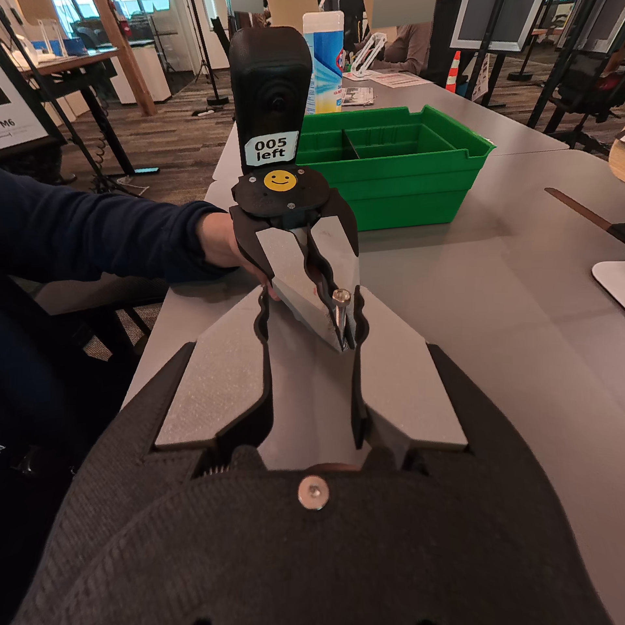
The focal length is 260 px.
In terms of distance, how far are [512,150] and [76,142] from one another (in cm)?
206.3

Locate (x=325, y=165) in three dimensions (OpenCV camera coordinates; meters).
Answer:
(0.015, -0.166, 0.297)

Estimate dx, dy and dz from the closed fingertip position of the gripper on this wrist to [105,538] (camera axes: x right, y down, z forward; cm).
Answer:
(-3.6, 5.5, -10.6)

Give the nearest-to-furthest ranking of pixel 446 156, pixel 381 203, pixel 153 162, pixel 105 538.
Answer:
pixel 105 538 < pixel 446 156 < pixel 381 203 < pixel 153 162

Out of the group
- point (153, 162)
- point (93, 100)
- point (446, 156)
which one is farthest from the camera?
point (153, 162)

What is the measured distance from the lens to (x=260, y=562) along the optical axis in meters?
0.04

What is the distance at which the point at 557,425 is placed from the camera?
19.9 centimetres

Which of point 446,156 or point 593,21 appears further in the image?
point 593,21

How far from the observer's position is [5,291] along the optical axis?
10.48 inches

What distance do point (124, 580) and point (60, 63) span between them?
95.19 inches

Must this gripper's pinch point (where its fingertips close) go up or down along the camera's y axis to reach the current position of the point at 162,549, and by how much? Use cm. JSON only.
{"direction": "down", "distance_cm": 5.3}

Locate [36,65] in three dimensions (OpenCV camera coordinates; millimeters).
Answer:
(-1481, -1327, 1409)

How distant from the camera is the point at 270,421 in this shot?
0.08m

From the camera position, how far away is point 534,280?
30.1 centimetres

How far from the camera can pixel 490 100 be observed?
366.9 centimetres

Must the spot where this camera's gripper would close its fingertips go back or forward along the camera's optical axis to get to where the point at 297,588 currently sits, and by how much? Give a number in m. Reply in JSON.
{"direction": "back", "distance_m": 0.114}

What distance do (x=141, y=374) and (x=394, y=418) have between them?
25.7 centimetres

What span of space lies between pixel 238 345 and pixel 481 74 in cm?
460.5

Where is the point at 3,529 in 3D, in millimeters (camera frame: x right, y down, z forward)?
(-243, 170, 206)

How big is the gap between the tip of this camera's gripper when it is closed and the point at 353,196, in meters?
0.23

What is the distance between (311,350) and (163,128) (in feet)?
15.52

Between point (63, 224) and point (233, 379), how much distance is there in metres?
0.39

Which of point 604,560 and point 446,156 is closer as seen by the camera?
point 604,560

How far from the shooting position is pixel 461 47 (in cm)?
96.9

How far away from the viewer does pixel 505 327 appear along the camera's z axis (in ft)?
0.85

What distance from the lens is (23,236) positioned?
0.30 meters
